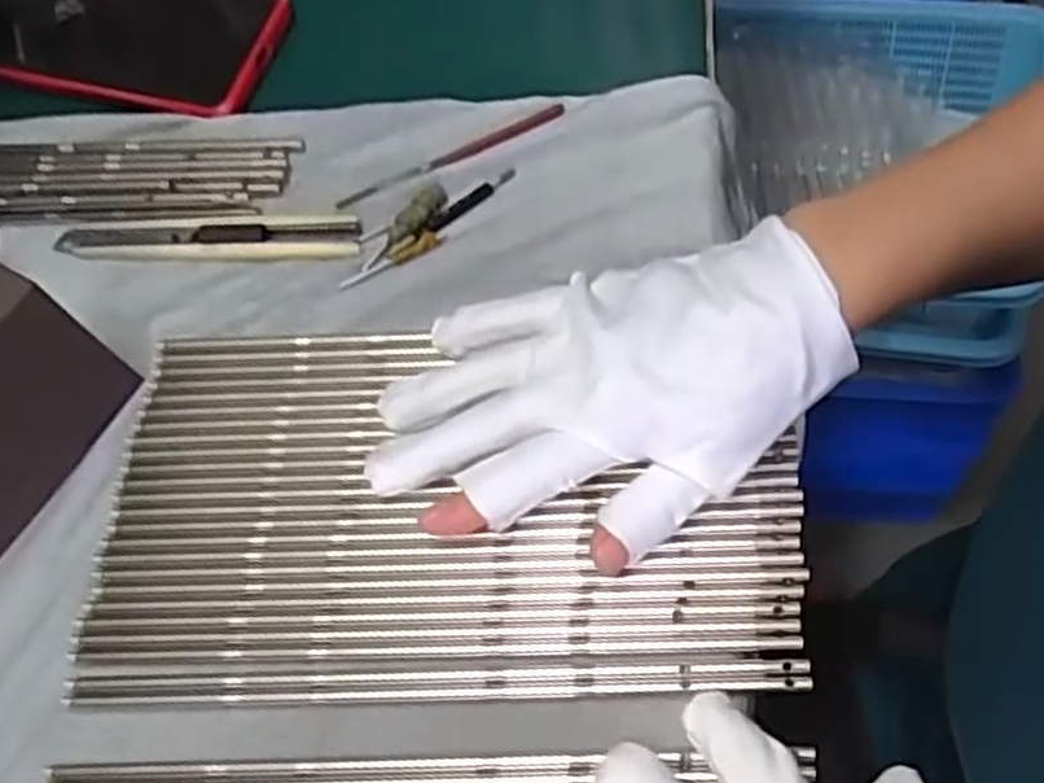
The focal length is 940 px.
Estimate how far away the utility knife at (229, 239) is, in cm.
39.9
